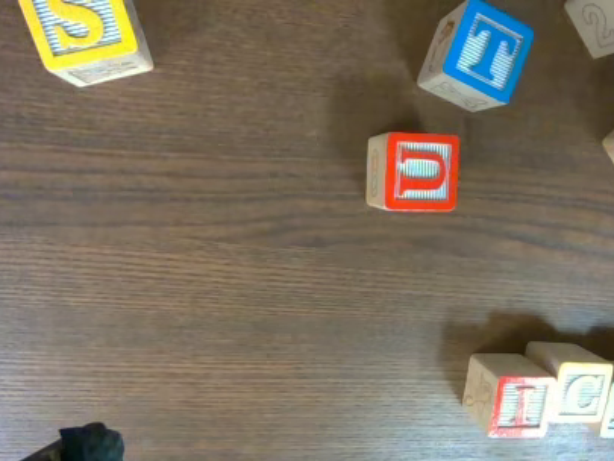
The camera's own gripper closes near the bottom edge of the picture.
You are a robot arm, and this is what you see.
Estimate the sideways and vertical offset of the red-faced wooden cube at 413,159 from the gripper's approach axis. Right: 0.8 inches, then up: 1.1 inches.
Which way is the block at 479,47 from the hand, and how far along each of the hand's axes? Right: 1.8 inches, then up: 2.6 inches, then forward: 5.4 inches.
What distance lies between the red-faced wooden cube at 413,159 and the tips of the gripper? 4.9 inches.
